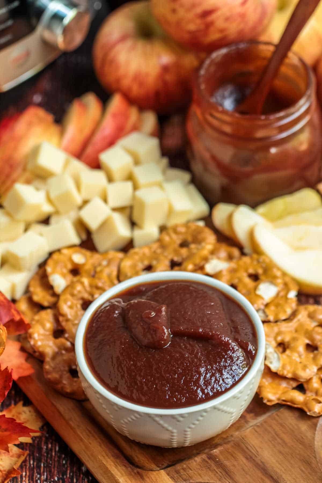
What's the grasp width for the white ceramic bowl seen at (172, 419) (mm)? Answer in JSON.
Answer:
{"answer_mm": 90}
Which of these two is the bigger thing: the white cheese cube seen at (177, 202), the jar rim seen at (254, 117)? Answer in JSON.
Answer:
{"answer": "jar rim"}
